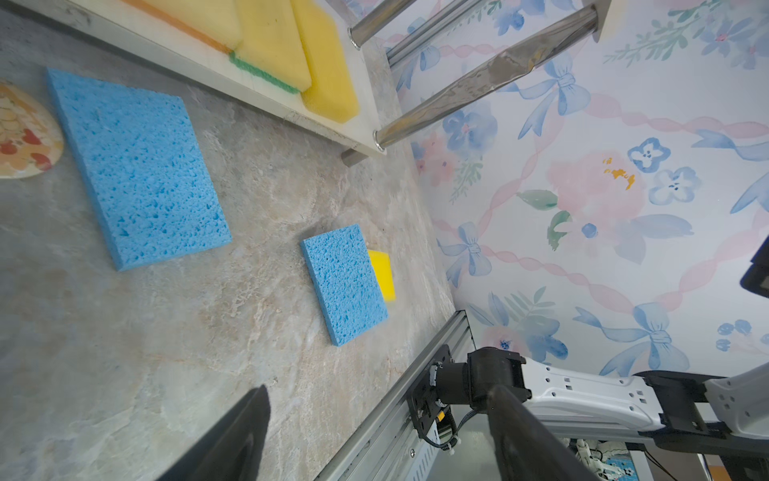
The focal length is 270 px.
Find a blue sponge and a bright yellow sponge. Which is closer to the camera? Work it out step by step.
Blue sponge: at (126, 127), depth ≈ 19.4 cm
Bright yellow sponge: at (380, 259), depth ≈ 40.8 cm
Compare the depths: 19.4 < 40.8
Closer: blue sponge
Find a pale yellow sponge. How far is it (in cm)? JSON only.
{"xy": [270, 51], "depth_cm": 22.5}
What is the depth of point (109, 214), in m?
0.173
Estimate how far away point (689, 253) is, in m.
0.531
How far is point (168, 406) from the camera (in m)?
0.181
